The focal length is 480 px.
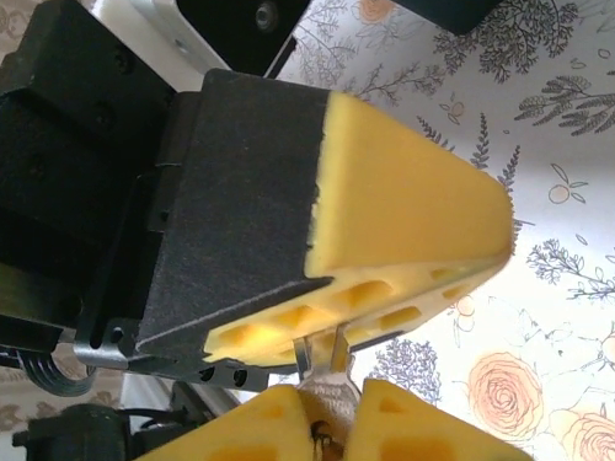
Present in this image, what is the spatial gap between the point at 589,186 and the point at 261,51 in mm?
137

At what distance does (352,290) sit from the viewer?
0.284 ft

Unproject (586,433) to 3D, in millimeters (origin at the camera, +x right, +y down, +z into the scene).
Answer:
(105, 77, 177)

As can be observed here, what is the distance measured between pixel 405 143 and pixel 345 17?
0.947 ft

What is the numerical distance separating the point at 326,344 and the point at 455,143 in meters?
0.179

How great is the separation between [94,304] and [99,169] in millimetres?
29

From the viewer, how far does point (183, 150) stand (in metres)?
0.106

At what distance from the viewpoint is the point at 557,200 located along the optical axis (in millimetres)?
196

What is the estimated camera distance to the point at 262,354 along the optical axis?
0.335 ft

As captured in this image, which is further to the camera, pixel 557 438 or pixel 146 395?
pixel 146 395

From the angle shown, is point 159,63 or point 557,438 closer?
point 159,63

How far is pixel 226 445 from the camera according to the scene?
0.072 m

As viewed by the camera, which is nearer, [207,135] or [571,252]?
[207,135]

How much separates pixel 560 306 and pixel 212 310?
0.535 feet

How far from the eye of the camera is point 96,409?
38.2 cm

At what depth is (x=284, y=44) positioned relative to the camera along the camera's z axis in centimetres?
15.5

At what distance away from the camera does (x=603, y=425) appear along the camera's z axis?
0.565 feet

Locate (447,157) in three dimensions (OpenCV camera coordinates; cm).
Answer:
(2.5, -1.3, 8.6)

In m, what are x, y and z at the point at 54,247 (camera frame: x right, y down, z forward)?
(-0.054, 0.004, 0.103)

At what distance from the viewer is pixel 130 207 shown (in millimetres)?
110

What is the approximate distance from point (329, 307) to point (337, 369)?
1.4cm

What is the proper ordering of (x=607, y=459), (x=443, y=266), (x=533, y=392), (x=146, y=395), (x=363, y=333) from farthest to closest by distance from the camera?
(x=146, y=395) > (x=533, y=392) > (x=607, y=459) > (x=363, y=333) > (x=443, y=266)

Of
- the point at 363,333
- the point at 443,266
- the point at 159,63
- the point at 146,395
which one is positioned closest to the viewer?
the point at 443,266
